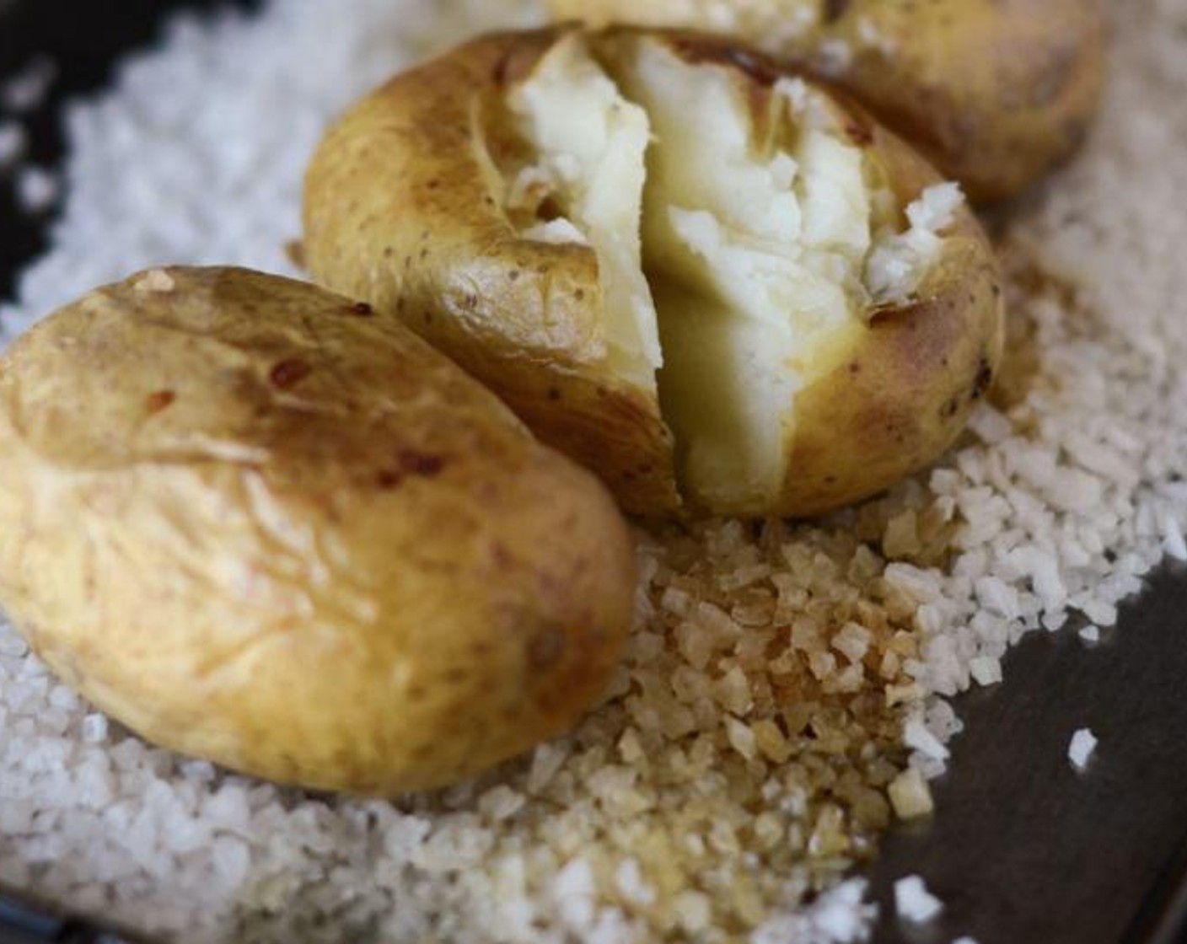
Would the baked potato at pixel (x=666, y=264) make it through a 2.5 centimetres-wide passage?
No.

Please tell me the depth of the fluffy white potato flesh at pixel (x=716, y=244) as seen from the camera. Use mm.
~332 millimetres.

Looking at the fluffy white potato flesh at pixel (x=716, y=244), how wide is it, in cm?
~3.8 centimetres.

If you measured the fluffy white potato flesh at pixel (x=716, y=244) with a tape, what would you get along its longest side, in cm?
~6.1 centimetres.

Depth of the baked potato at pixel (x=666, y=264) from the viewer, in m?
~0.337 metres.

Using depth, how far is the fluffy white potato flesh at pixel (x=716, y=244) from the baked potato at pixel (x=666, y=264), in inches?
~0.3 inches.

